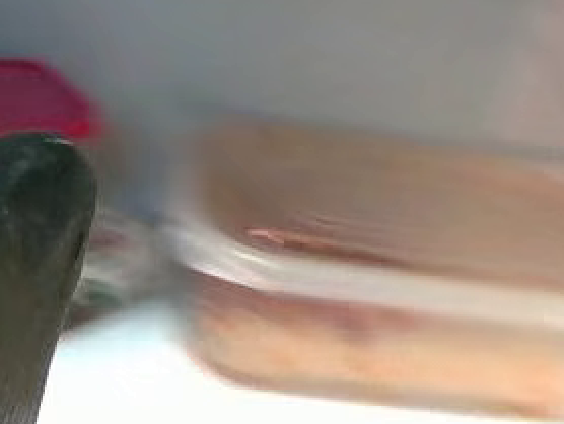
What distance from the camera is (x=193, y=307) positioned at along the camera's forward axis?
28.6 cm

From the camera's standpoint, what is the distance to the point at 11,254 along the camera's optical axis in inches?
2.92

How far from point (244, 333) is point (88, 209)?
181 millimetres

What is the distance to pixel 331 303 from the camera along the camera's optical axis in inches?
10.50

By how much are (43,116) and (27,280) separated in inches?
9.56

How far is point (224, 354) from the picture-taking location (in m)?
0.285

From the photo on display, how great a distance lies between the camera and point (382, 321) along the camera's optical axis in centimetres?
27.2

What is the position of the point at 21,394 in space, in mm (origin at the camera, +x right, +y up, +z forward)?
(-24, -17, 79)

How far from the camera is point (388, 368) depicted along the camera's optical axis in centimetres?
28.2

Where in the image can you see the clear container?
(404, 274)

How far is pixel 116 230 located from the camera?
1.082 feet

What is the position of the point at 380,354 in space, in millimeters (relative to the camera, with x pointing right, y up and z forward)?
(32, -46, 278)

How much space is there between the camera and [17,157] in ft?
0.273

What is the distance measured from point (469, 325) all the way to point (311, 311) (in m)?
0.053
